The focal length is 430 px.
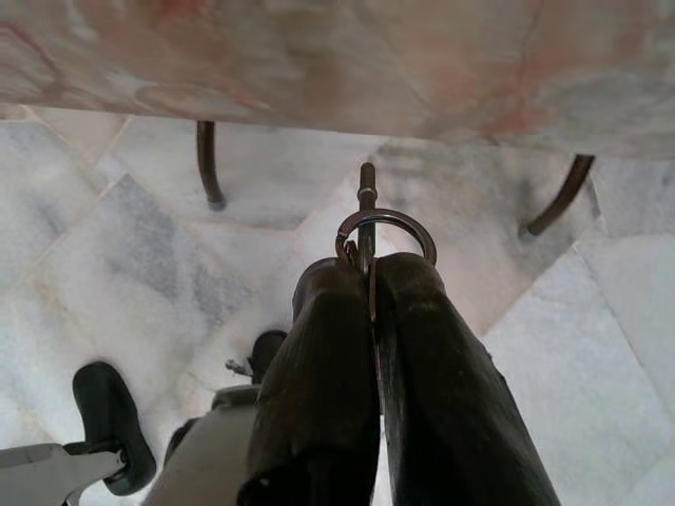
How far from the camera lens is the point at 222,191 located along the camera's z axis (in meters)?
0.650

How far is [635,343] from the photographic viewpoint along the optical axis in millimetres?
659

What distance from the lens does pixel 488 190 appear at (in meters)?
0.659

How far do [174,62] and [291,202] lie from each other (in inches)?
14.77

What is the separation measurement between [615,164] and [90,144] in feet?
2.693

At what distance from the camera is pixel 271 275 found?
2.121ft

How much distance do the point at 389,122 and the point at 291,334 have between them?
319mm

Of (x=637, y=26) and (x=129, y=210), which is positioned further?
(x=129, y=210)

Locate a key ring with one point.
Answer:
(387, 228)

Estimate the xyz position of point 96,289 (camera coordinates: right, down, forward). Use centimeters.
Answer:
(-36.2, 6.8, 64.3)

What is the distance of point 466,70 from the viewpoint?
26.0cm

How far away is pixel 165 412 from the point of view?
0.636 meters

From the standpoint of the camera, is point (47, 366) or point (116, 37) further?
point (47, 366)

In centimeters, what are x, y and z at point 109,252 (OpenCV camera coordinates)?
(-34.3, 1.2, 64.5)

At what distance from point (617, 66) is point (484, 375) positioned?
0.857ft

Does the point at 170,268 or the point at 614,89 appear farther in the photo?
the point at 170,268

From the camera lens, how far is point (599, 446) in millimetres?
653

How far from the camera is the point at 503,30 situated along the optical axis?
0.715 feet
